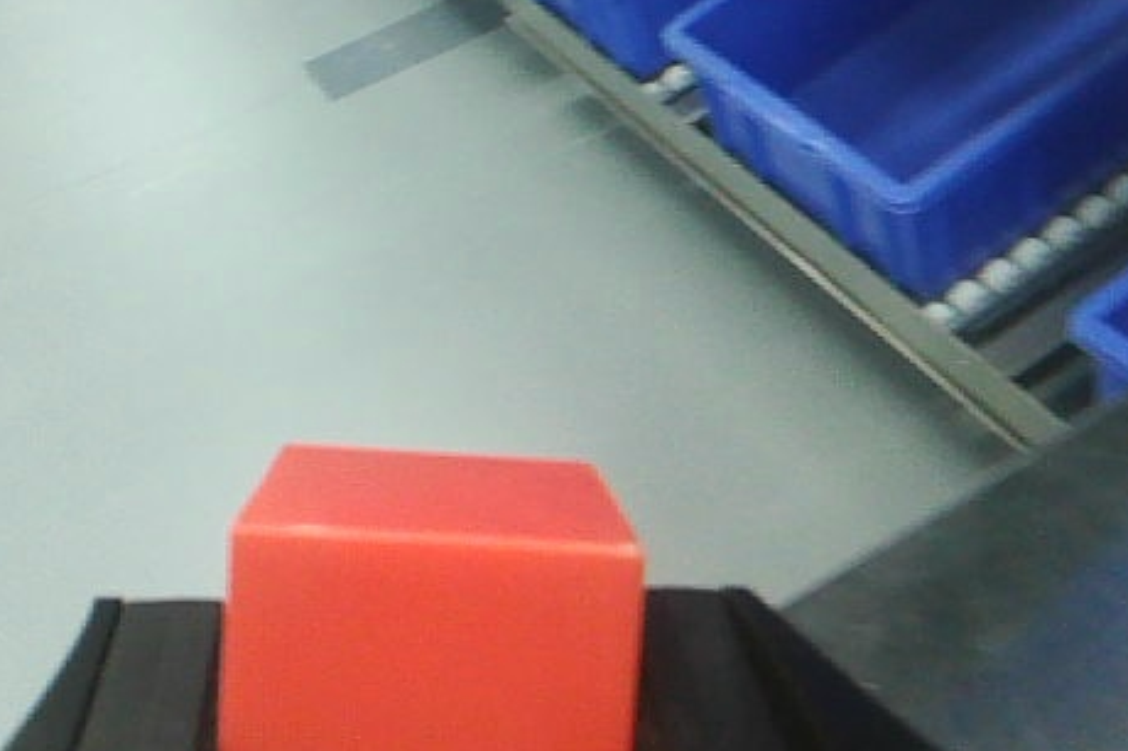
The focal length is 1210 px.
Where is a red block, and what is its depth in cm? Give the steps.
Location: (432, 627)
Endpoints: (221, 678), (634, 705)
Span in pixels = √((634 − 221)² + (705 − 678)²) = 414 px
Actual span ≈ 3.5 cm
Distance = focal length × actual span ÷ span in pixels = 1210 × 3.5 ÷ 414 = 10.2 cm
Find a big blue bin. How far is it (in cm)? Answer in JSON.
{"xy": [977, 38], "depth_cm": 172.6}
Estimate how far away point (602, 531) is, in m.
0.105
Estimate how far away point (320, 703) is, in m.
0.102
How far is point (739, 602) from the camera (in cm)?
10.9
